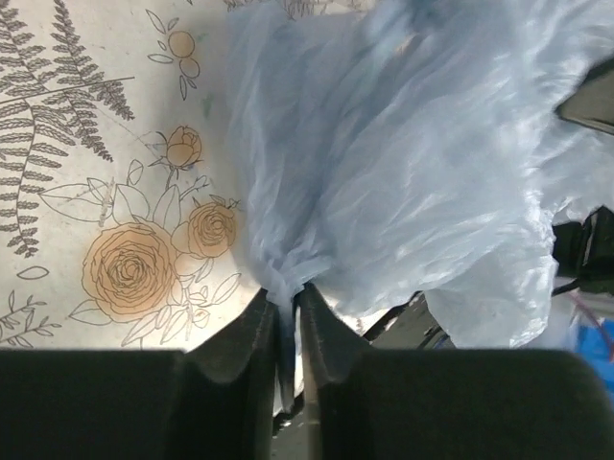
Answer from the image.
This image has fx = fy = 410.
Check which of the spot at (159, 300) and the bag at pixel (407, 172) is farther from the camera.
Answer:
The spot at (159, 300).
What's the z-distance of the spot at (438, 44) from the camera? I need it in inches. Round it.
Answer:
6 inches.
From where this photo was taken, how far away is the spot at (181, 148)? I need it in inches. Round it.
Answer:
7 inches.
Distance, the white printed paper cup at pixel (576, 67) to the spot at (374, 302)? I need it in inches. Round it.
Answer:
Not found.
